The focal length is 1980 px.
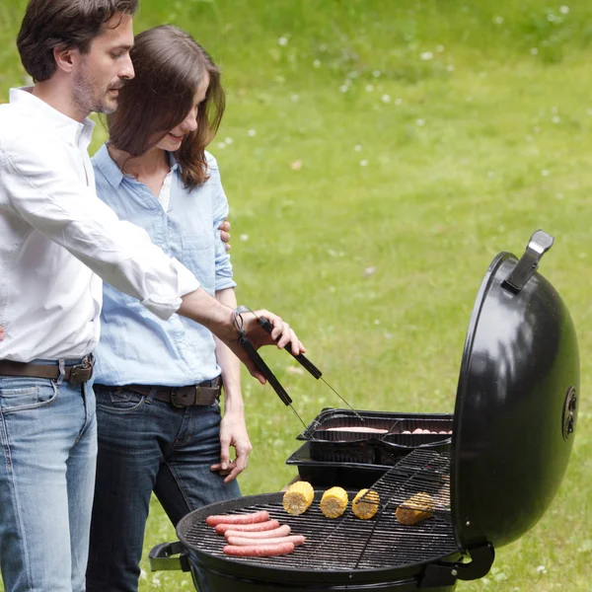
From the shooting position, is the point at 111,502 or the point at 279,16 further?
the point at 279,16

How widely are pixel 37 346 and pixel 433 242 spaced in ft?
41.5

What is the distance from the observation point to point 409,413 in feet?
22.1

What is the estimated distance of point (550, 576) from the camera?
28.8ft

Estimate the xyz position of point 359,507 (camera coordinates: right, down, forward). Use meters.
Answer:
(0.18, 0.61, 5.67)

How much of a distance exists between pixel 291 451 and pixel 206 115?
198 inches

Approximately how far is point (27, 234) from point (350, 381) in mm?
8300

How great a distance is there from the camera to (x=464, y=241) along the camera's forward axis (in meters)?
17.3

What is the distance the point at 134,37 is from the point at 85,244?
143 centimetres

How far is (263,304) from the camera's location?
50.2 ft

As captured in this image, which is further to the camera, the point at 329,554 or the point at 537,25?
the point at 537,25

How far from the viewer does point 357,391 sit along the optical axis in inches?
500

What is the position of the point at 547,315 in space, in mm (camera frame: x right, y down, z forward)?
(630, 48, 4966)

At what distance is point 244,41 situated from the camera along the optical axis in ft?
82.9

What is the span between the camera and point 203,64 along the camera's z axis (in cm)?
602

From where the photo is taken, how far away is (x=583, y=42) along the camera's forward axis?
83.4ft

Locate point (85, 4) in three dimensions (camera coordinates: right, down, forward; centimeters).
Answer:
(-52, -72, 486)

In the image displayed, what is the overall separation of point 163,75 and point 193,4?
20326 millimetres

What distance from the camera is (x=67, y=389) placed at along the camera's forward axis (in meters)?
5.10

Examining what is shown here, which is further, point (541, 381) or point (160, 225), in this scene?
point (160, 225)

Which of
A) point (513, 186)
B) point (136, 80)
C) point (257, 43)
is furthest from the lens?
point (257, 43)

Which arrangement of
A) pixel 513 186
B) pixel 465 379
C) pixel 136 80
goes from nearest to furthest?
1. pixel 465 379
2. pixel 136 80
3. pixel 513 186

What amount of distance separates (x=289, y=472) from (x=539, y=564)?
208cm
